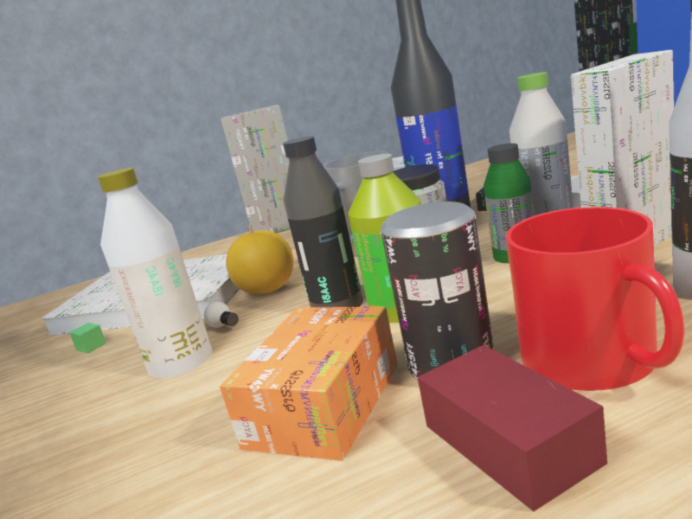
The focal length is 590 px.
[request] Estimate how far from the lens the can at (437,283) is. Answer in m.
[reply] Around 0.389 meters.
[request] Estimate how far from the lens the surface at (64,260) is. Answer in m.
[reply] Around 2.608 meters.
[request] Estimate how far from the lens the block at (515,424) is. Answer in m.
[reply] Around 0.310 meters.
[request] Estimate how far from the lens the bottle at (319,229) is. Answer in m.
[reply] Around 0.545 meters.
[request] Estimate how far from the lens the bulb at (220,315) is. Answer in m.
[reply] Around 0.592 meters.
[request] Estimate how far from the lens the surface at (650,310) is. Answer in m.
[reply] Around 0.376 meters.
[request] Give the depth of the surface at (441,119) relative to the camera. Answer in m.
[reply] Close to 0.700 meters.
